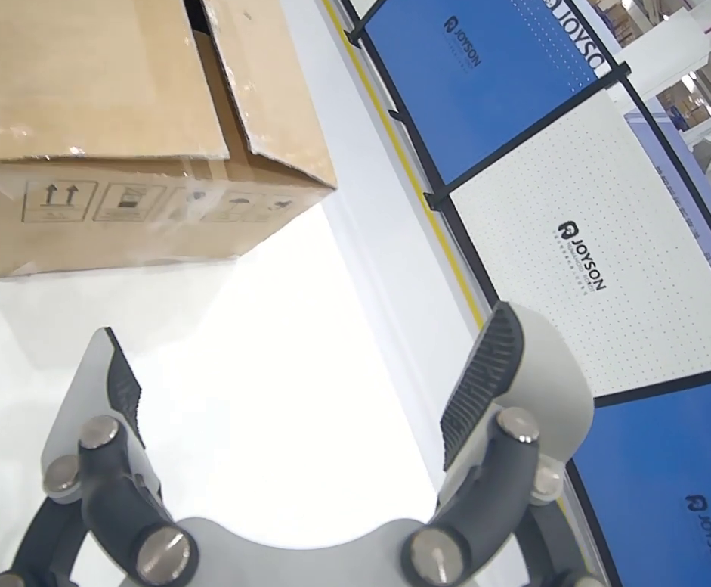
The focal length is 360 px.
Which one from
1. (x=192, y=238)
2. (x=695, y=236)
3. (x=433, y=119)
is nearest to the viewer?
(x=192, y=238)

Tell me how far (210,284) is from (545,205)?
7.252 ft

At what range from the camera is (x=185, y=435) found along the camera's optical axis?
30.9cm

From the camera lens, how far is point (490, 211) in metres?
2.366

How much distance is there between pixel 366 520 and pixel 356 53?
9.777 ft

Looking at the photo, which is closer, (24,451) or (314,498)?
(24,451)

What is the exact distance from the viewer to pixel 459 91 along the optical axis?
2.338 metres

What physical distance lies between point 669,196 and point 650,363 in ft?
2.662

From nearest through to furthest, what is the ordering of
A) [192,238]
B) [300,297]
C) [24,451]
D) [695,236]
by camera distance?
1. [24,451]
2. [192,238]
3. [300,297]
4. [695,236]

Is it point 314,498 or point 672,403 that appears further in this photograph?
point 672,403

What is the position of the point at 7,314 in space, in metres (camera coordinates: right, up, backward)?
(-0.263, -0.017, -0.246)

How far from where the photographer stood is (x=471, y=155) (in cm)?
237.7

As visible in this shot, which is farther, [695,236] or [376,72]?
[376,72]

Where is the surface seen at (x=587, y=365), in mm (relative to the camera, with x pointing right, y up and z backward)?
(1246, -404, -2099)

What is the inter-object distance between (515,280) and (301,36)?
1.998 meters

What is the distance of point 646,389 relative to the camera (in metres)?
1.927

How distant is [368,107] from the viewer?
242.9 centimetres

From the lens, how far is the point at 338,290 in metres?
0.525

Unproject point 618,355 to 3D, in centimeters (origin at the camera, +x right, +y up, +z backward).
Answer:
(135.0, -32.9, -200.4)

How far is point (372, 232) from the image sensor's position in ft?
6.168

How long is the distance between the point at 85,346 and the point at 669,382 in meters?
2.375

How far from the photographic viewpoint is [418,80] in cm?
249.0

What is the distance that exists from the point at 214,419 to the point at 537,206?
2.275 metres
